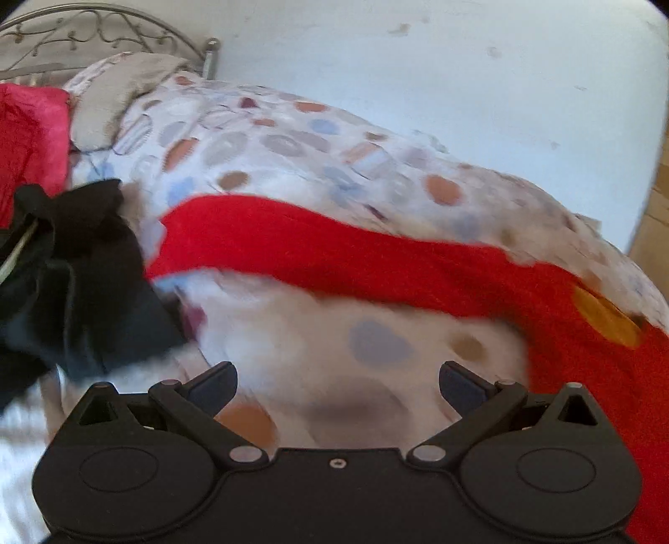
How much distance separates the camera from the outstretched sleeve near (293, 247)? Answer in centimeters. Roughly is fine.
Looks like 29 centimeters.

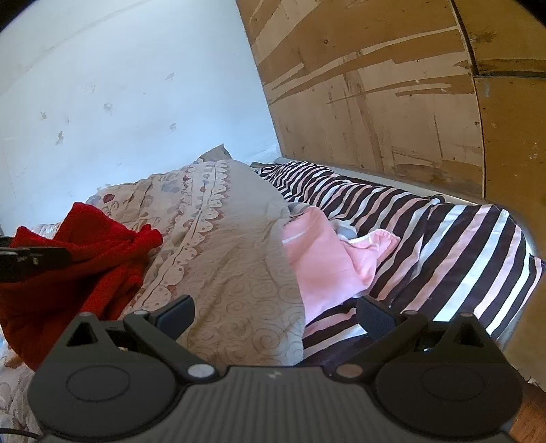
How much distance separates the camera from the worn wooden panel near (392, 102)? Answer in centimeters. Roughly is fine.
Looks like 55 centimeters.

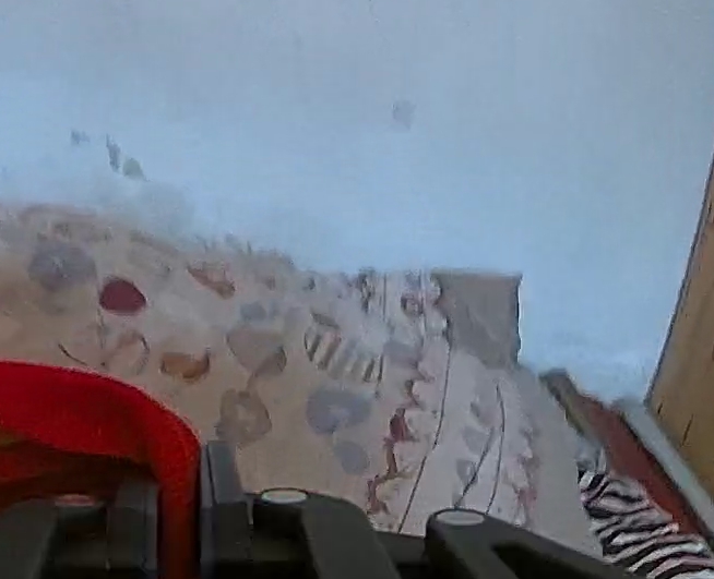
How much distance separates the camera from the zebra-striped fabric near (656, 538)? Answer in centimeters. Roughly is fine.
Looks like 77 centimeters.

